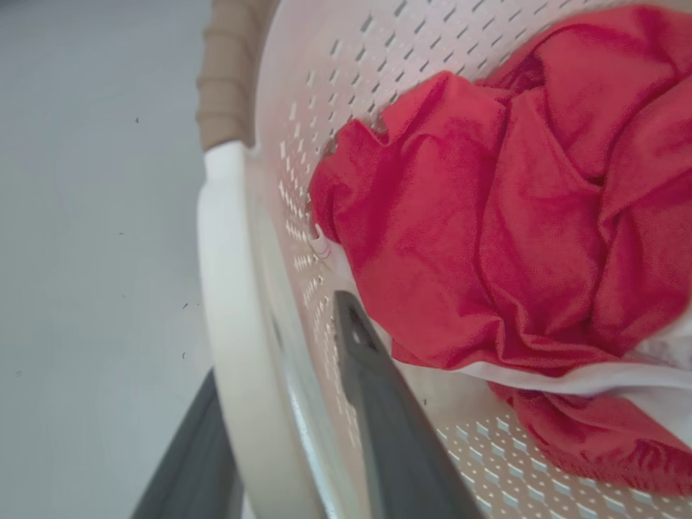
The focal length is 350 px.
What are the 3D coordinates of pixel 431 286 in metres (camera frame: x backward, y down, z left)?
(-0.172, 0.013, -0.040)

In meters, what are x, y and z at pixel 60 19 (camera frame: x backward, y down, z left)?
(-0.181, -0.143, 0.169)

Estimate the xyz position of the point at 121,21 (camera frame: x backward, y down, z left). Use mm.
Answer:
(-186, -141, 132)

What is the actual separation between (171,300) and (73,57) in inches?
6.14

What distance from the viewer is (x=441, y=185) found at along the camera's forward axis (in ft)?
0.569

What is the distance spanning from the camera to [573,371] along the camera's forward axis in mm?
158

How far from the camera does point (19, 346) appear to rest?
187 millimetres

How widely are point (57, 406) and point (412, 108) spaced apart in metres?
0.261

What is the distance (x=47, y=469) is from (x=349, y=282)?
216 mm

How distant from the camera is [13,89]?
7.06 inches

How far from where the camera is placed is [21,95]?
0.180 metres

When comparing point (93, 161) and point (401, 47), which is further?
point (93, 161)

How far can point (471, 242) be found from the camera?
17.5 centimetres

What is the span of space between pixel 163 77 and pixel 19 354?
18.7 centimetres

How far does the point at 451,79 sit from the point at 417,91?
1.7 centimetres

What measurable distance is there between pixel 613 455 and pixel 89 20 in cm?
34.3

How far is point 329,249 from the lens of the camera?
172 millimetres

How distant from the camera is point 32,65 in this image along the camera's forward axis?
180mm

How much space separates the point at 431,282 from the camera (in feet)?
0.566
